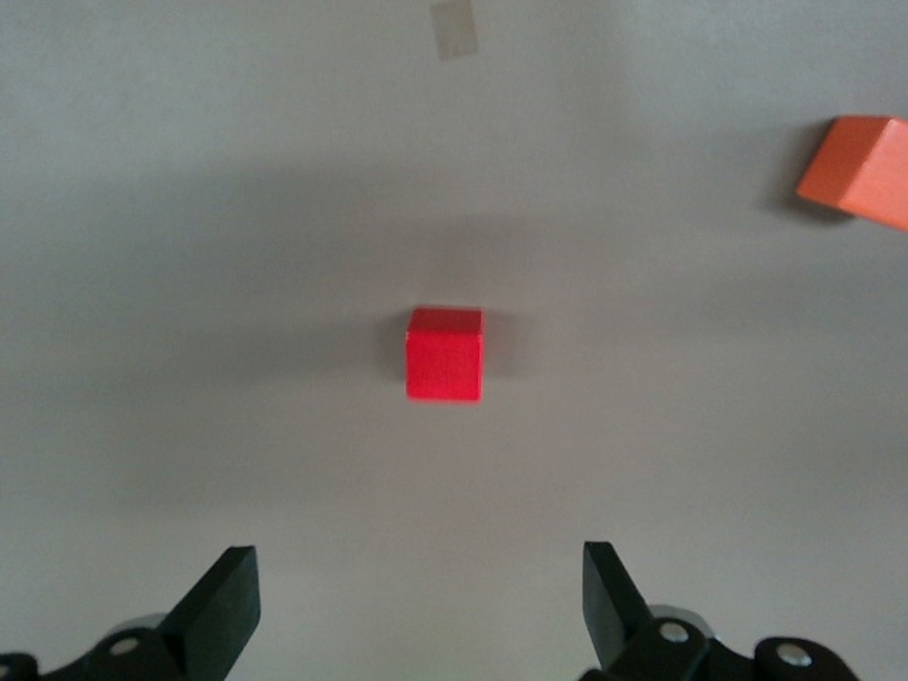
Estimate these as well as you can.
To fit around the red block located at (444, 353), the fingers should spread 0.050 metres.
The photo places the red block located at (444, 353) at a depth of 0.349 metres.
